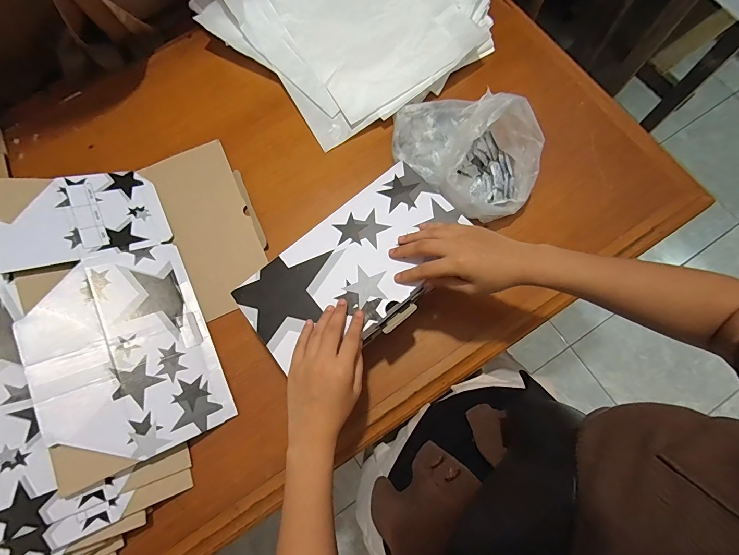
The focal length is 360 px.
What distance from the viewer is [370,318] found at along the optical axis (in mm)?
417

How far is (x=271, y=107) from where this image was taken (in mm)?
617

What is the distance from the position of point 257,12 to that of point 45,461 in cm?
72.5

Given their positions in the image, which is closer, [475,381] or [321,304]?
[321,304]

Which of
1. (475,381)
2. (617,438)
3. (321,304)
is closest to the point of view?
(617,438)

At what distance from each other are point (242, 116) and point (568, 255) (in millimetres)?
546

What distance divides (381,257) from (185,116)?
45.0 centimetres

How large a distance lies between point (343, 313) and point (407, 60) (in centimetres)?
45.4

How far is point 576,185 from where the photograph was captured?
57.0 cm

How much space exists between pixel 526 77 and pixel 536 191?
0.675ft

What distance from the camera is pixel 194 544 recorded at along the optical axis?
1.526 feet

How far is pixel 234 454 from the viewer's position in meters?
0.492

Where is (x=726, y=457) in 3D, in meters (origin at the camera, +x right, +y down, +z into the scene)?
(0.173, 0.087, 0.175)

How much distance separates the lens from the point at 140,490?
1.507 feet

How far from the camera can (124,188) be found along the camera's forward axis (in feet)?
1.833

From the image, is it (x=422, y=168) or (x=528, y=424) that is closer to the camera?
(x=528, y=424)

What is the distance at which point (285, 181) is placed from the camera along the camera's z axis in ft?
1.930

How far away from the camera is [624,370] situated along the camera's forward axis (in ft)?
3.884

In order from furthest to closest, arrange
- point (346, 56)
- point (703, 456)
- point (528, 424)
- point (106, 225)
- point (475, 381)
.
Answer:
point (346, 56) > point (106, 225) > point (475, 381) > point (528, 424) > point (703, 456)

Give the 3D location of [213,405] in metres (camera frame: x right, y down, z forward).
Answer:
(-0.215, 0.176, 0.498)

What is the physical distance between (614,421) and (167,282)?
0.550 metres

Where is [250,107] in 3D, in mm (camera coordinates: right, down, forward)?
(-203, -291, 618)

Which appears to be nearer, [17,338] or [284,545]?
[284,545]
